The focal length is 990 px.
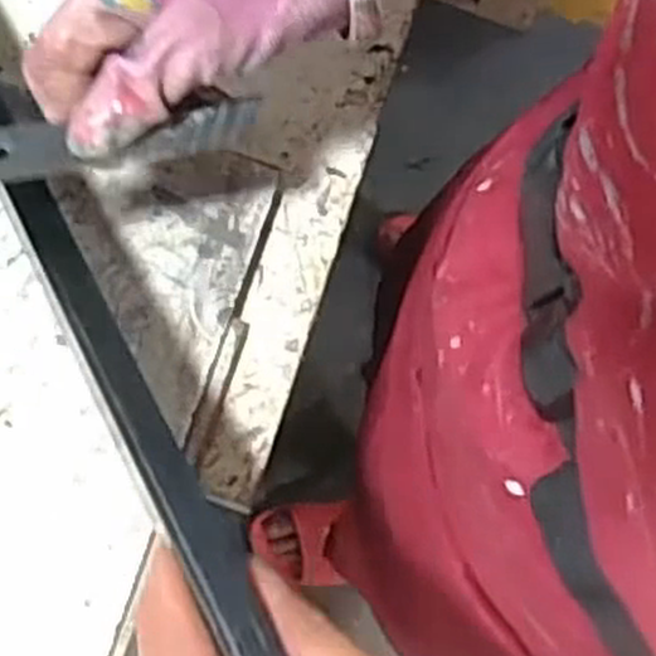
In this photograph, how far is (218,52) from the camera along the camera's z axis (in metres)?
0.295

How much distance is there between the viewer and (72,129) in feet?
1.008

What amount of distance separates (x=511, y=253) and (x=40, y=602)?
21.3 cm

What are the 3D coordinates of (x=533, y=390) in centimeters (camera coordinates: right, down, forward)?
(6.2, 1.8, 33.5)

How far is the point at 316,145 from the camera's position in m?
0.446

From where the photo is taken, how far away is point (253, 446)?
40.9cm

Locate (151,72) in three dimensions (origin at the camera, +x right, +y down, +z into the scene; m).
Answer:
(-0.054, -0.079, 0.297)

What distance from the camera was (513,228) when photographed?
13.78 inches

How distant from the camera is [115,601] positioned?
37.5 cm

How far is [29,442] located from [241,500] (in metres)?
0.087

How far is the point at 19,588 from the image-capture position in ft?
1.228

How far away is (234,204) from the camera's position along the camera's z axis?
0.418 m

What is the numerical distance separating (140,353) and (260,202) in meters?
0.082

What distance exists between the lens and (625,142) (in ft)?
0.724

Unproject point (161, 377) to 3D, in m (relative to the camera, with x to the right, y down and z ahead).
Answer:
(-0.067, 0.019, 0.397)
